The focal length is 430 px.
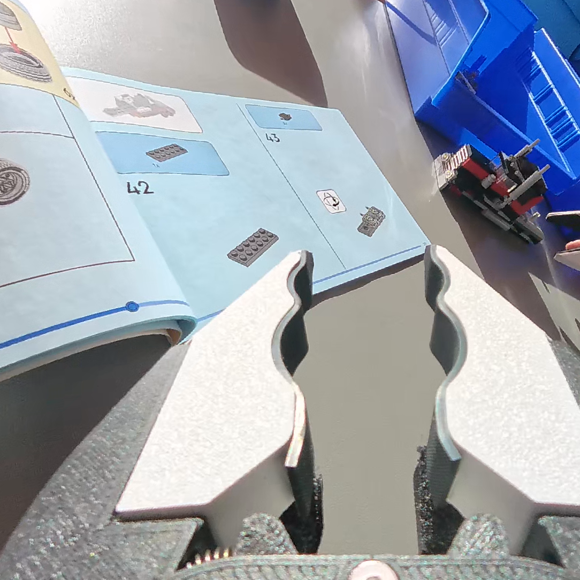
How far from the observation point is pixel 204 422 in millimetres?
79

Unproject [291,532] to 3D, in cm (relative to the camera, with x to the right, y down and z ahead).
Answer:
(0.2, 8.1, 14.5)

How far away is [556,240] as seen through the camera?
1.455 ft

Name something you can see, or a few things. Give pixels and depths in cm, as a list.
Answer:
- instruction booklet [25,202]: 13.1 cm
- truck [491,191]: 35.0 cm

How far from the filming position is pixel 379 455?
0.584 feet

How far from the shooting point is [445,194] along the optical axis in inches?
13.73

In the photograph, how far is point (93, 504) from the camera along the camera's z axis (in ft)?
0.228

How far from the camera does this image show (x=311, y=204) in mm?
244

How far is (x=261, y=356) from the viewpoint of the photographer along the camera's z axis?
0.092m

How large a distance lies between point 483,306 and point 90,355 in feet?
0.389

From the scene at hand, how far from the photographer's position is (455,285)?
106 mm

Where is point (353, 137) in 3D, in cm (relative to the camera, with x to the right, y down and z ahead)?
(4.9, -11.0, 30.9)
